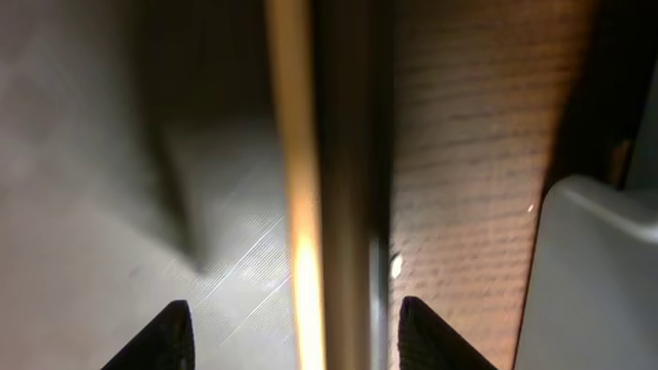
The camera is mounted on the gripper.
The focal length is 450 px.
1. Could you estimate how far the surface at <635, 138> is from the camera (centimetres)? Just the number.
10.7
2. the depth at the surface at <496, 347> (centimetres)? Just the number.
13.2
3. The surface at <534, 369> — depth (centimetres)? Just the number.
12.3
4. Work out how far the surface at <404, 54> is from the camera's viewpoint. (Unit: centimetres) Just the number.
9.2
5. Would you say the surface at <336, 242> lies more than 30 centimetres from where the camera is?
No
